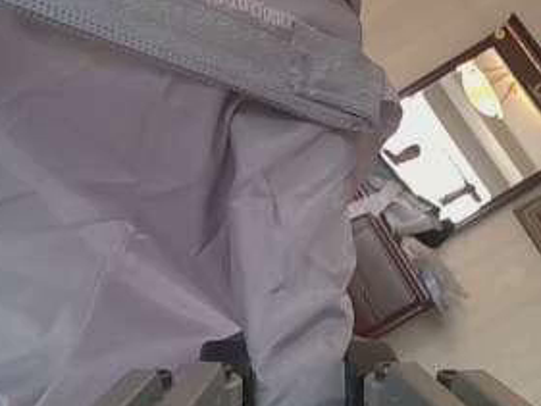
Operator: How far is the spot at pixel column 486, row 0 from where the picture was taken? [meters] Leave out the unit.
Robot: 3.61
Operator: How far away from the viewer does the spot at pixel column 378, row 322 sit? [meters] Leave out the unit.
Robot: 3.01
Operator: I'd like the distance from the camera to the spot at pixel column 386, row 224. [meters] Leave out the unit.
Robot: 3.07
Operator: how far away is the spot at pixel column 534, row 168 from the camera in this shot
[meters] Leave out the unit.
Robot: 3.40
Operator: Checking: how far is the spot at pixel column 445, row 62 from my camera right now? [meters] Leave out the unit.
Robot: 3.55
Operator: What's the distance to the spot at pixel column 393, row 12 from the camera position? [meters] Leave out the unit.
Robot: 3.70
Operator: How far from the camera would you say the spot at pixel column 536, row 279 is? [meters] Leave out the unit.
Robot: 3.37
